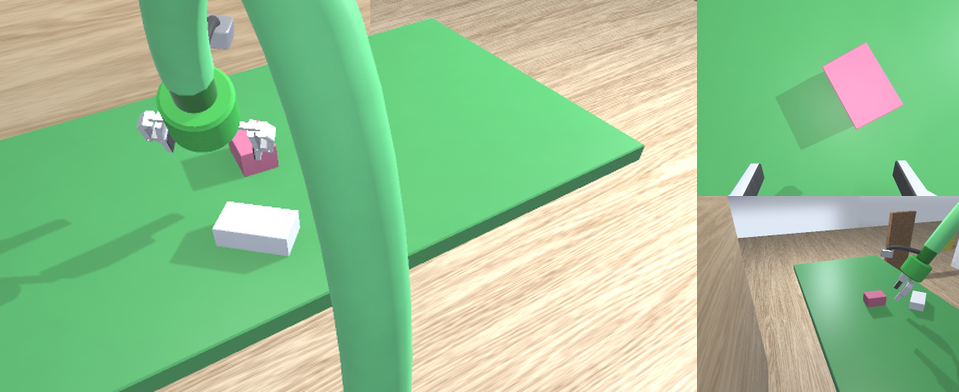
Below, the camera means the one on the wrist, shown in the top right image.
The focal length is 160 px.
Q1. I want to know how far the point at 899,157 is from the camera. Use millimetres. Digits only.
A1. 180

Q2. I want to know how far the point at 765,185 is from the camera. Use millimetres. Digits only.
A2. 195

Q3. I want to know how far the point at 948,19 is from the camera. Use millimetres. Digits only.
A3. 185

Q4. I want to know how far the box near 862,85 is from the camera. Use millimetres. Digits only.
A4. 152

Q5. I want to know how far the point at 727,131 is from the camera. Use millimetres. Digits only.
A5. 206

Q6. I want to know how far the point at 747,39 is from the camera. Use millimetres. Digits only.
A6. 212

